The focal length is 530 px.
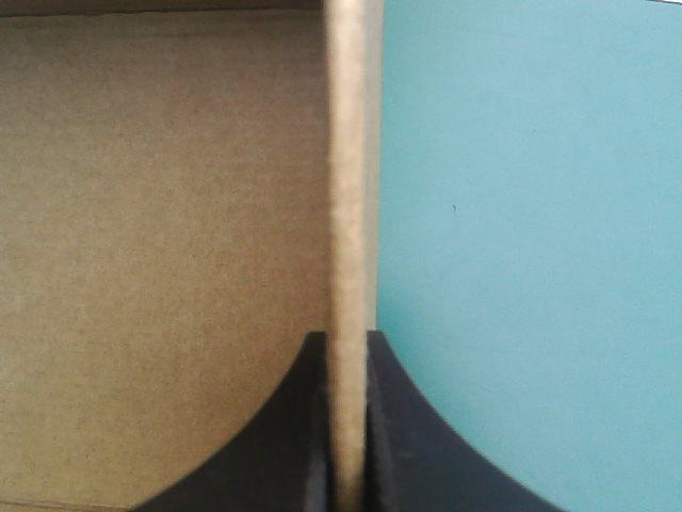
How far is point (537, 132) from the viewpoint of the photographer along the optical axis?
0.414 metres

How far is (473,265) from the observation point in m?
0.389

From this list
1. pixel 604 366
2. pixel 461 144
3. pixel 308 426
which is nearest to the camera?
pixel 308 426

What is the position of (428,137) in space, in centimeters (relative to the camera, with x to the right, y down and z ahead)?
(7.2, -7.6, 42.6)

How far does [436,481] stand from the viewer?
2.58 inches

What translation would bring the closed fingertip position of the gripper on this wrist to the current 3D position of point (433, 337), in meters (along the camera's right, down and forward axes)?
(0.065, 0.044, 0.255)

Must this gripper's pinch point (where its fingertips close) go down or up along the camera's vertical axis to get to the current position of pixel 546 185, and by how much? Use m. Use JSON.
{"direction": "up", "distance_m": 0.067}

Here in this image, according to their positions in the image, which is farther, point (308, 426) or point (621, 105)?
point (621, 105)

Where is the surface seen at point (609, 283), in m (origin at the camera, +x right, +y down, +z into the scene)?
(0.188, 0.036, 0.372)

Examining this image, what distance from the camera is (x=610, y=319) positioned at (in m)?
0.364

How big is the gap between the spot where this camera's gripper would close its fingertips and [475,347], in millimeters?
270

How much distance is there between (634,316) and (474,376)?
0.116m

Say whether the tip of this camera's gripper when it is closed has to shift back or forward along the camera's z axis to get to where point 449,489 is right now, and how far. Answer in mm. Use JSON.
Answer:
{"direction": "back", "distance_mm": 58}

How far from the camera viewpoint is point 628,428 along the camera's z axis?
34.2 centimetres

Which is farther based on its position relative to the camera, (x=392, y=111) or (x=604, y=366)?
(x=392, y=111)

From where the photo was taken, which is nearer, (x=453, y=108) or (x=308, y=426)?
(x=308, y=426)

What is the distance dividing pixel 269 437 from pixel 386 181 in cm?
35.3

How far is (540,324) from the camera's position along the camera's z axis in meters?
0.369

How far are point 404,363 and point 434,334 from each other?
30 millimetres

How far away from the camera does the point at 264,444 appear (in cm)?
7.5

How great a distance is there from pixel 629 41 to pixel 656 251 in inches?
6.88

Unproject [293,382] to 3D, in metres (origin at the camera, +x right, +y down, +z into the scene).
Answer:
(-0.008, 0.027, 0.094)

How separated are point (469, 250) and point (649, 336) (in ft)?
0.427

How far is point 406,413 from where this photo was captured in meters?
0.084

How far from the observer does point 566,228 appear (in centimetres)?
38.8

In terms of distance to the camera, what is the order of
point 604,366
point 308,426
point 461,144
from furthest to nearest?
1. point 461,144
2. point 604,366
3. point 308,426

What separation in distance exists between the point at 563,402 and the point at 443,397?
7.7cm
